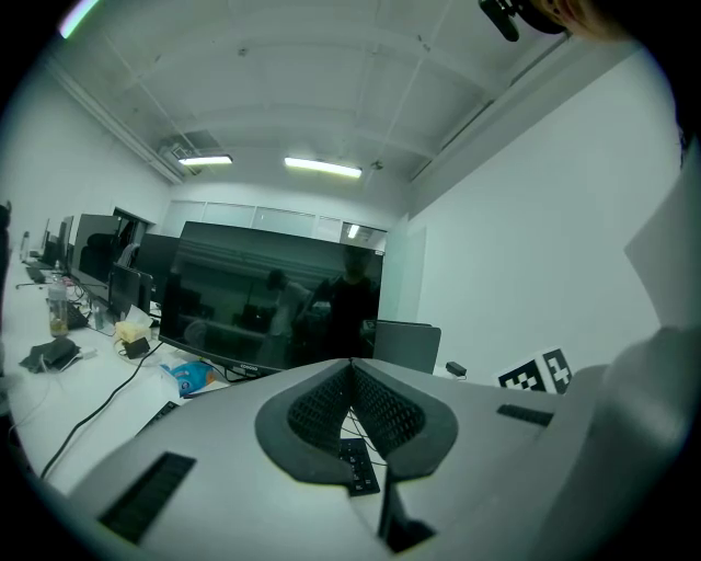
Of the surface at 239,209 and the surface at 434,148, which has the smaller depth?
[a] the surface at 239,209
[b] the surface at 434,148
b
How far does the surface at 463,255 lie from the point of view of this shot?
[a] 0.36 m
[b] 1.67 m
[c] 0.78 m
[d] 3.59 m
b
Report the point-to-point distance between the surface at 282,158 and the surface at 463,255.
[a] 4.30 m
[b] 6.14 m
a
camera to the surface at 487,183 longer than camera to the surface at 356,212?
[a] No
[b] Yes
a
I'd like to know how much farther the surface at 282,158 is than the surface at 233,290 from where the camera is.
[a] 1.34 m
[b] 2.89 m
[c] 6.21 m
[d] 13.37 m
b
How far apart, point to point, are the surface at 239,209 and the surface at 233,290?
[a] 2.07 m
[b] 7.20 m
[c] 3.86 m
c
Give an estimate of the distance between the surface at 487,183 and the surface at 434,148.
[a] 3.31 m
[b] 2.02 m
b
